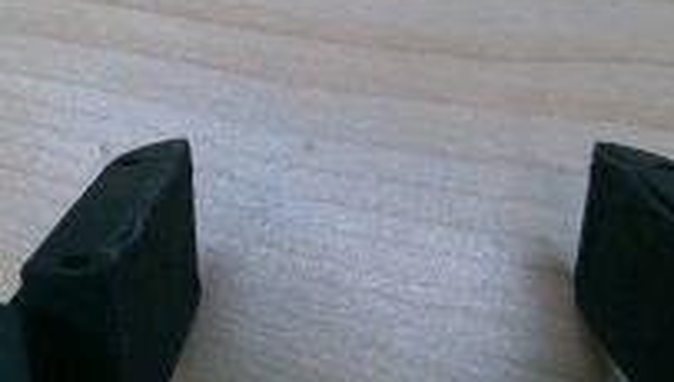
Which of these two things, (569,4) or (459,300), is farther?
(569,4)

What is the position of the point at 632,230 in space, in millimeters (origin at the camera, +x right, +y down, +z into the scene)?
(33, 4, 82)

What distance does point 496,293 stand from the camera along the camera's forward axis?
10.7cm

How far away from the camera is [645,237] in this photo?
80 millimetres

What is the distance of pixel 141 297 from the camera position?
7.3 centimetres

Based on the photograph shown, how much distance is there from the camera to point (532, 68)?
0.126 m

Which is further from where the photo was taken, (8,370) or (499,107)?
(499,107)

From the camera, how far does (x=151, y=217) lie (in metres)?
0.076

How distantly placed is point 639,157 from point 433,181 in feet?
0.114

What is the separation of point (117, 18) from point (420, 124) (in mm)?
58

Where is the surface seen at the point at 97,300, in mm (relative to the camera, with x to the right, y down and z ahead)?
(-22, 10, 66)

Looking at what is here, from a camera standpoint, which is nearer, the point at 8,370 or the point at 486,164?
the point at 8,370

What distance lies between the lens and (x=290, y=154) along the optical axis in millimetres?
117

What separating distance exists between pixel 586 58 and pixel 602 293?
0.174ft

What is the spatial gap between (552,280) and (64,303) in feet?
0.231

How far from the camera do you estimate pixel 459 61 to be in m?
0.126

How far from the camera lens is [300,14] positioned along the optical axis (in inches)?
5.16

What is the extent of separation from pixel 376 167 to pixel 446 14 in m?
0.035

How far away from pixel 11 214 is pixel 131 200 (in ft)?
0.147

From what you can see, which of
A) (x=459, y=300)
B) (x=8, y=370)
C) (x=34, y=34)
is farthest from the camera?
(x=34, y=34)

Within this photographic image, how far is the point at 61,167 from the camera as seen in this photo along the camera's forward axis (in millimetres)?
116

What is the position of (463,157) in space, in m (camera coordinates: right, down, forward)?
(0.020, -0.005, 0.117)

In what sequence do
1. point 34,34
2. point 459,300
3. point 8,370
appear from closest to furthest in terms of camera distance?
point 8,370
point 459,300
point 34,34
